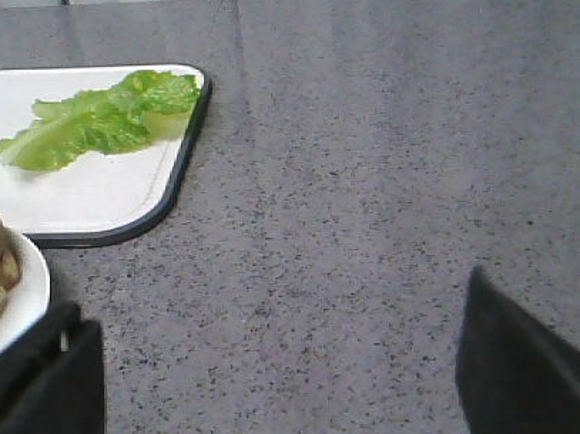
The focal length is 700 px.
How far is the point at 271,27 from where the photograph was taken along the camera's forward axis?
0.686 metres

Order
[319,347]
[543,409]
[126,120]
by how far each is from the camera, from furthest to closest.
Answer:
[126,120] → [319,347] → [543,409]

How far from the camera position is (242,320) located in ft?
1.213

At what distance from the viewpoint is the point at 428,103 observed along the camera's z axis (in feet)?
1.784

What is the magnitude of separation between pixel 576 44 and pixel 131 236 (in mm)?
420

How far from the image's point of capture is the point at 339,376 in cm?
33.8

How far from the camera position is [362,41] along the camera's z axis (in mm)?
647

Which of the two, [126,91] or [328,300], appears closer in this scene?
[328,300]

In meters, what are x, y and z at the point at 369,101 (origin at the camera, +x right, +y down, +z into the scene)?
(0.063, -0.091, 0.552)

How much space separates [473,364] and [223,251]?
31.2cm

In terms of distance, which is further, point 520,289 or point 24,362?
point 520,289

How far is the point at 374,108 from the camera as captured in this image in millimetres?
541

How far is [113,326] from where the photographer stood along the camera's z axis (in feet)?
1.219

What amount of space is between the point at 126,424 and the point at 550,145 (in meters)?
0.331

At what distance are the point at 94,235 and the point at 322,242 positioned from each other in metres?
0.137

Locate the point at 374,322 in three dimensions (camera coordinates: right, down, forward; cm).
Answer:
(4.2, 5.3, 36.4)

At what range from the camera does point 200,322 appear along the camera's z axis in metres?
0.370

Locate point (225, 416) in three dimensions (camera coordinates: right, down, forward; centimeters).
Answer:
(-2.9, 8.9, 32.4)

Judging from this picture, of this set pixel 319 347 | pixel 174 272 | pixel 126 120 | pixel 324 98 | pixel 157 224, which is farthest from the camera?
pixel 324 98

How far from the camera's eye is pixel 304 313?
371 mm

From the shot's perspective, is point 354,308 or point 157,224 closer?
point 354,308

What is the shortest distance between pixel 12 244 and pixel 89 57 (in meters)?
0.311

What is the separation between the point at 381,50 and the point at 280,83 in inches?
4.15
